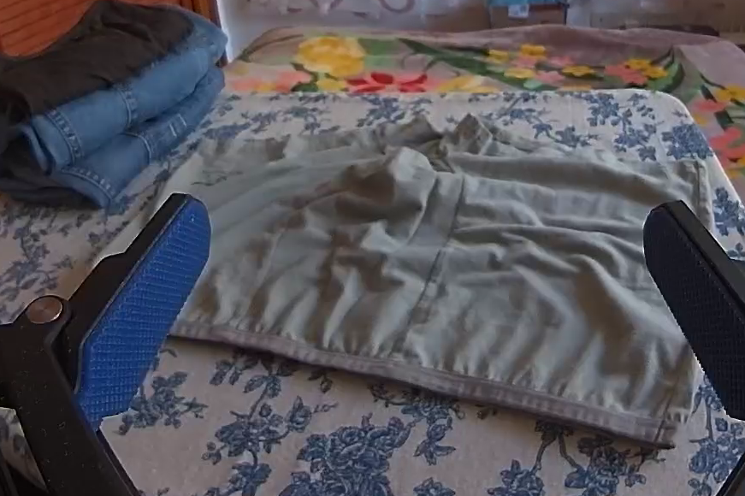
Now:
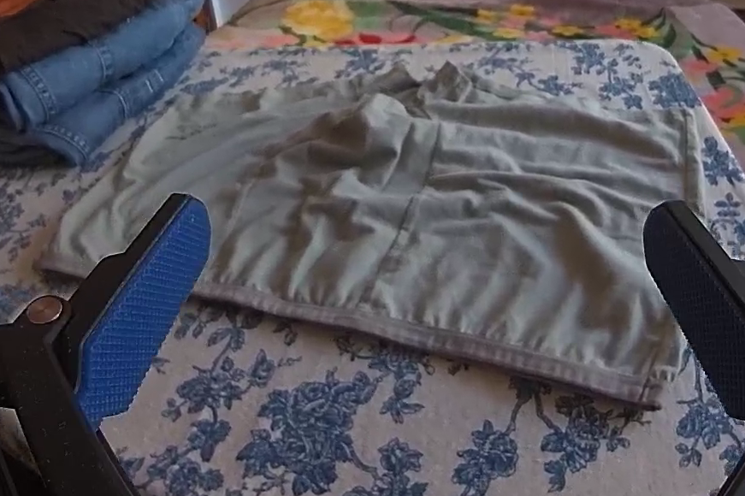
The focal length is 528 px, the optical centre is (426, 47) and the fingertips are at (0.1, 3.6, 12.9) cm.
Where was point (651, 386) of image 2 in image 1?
[666, 427]
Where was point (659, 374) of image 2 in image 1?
[673, 417]
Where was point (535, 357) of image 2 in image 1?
[559, 403]
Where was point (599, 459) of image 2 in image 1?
[618, 494]
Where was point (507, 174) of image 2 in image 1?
[529, 227]
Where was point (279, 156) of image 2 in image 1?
[307, 207]
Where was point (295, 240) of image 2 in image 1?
[327, 291]
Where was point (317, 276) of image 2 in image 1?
[350, 327]
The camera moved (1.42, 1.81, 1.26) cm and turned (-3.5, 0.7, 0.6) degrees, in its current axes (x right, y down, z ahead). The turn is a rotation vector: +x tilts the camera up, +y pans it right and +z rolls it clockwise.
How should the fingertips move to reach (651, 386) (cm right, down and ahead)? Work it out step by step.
Match in image 1: (666, 427)
Lens distortion: too large to triangulate
Estimated depth ≈ 17.3 cm
Right of the camera ≈ 9.4 cm
Down from the camera ≈ 14.2 cm
Offset = (right, down, depth) − fingertips = (9.4, 14.2, 17.3) − (0.1, 3.6, 12.9) = (9.3, 10.6, 4.4) cm
Is that point where the fingertips would close? no
